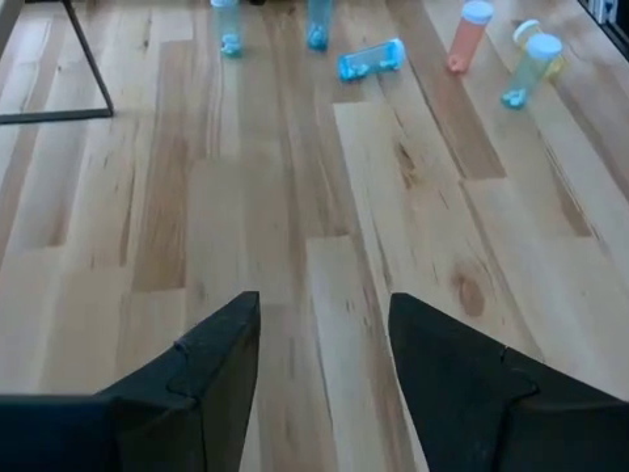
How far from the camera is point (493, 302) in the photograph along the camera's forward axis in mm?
298

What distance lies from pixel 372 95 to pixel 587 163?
0.20 m

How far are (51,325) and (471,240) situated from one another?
11.86 inches

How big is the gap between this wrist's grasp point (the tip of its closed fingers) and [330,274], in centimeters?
19.3

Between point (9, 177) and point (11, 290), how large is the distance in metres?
0.11

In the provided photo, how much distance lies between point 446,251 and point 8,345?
1.003 feet

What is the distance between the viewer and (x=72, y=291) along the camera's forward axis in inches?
11.19

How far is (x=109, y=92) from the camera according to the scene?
1.286ft

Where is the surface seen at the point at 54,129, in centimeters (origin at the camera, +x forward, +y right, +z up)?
(36.3, -23.1, 9.5)

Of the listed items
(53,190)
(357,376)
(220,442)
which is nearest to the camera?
(220,442)

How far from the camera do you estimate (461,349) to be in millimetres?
75

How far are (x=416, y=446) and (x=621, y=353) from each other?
0.502ft

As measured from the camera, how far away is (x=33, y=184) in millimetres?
331

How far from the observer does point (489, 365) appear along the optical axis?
0.230 ft

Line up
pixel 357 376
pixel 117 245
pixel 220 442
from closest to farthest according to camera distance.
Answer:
pixel 220 442, pixel 357 376, pixel 117 245

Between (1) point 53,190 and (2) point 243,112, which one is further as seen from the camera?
(2) point 243,112

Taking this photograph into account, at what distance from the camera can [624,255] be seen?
324mm

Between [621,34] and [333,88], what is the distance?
330mm

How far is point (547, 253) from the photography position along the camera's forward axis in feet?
1.05

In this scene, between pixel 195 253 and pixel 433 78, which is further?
pixel 433 78

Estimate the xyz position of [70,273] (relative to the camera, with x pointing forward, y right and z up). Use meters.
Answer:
(0.291, -0.174, -0.026)

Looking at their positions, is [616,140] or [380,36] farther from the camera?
[380,36]

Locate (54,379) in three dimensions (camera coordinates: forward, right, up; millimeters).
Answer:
(253, -162, -89)

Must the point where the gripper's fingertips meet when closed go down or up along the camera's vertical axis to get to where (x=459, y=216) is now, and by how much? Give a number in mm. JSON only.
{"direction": "up", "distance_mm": 35}

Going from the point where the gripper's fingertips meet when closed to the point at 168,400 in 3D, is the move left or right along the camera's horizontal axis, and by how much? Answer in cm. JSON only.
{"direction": "left", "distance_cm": 2.4}

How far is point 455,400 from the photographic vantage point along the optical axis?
7.5 cm

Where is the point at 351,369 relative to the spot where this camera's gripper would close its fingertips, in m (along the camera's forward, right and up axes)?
(0.158, 0.019, -0.064)
